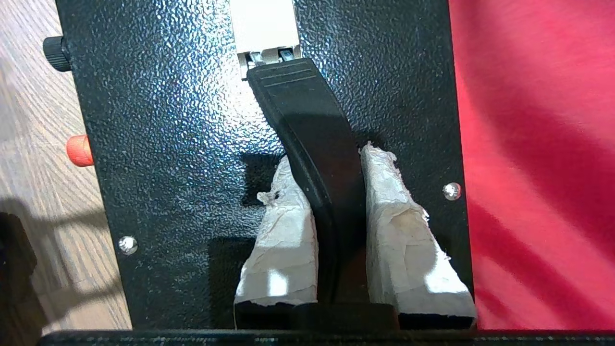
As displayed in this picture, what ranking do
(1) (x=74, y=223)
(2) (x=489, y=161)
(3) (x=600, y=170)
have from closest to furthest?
(3) (x=600, y=170)
(2) (x=489, y=161)
(1) (x=74, y=223)

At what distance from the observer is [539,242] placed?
19.0cm

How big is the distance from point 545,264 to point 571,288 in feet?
0.055

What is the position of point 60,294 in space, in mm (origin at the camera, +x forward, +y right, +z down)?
(406, -329, 157)

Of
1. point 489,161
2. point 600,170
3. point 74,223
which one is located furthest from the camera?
point 74,223

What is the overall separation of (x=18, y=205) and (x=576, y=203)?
0.584 m

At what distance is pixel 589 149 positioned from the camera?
0.166 metres

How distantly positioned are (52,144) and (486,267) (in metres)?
0.516

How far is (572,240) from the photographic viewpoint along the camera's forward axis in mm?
177

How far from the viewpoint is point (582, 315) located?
17.6cm

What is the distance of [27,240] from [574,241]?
22.51 inches

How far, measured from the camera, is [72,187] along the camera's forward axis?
16.13 inches

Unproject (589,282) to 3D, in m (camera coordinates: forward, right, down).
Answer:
(0.173, 0.156, 0.060)

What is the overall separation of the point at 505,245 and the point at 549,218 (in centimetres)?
3.2

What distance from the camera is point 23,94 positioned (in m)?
0.410

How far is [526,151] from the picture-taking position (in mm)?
191

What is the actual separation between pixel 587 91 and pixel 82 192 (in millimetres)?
517

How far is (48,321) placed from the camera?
406 mm

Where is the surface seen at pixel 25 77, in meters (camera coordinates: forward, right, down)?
(0.411, -0.379, -0.131)

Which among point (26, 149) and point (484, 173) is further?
point (26, 149)

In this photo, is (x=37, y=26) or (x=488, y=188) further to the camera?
(x=37, y=26)

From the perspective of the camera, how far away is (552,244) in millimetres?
185

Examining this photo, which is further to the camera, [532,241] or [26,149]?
[26,149]
